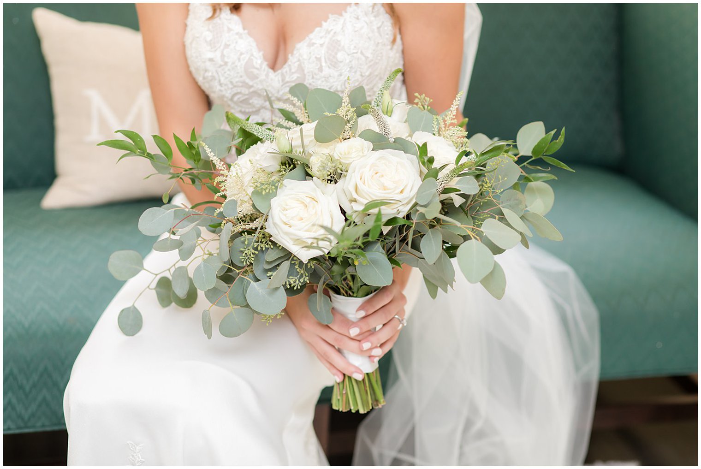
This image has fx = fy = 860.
nearer to lens (the beige throw pillow seen at (97, 111) / the bridal bouquet seen at (338, 210)): bridal bouquet
the white ribbon wrap seen at (350, 313) grasp width (mm): 58
the white ribbon wrap seen at (350, 313) or the bridal bouquet seen at (338, 210) larger: bridal bouquet
lens-to-white ribbon wrap seen at (350, 313) distance (mm): 1037
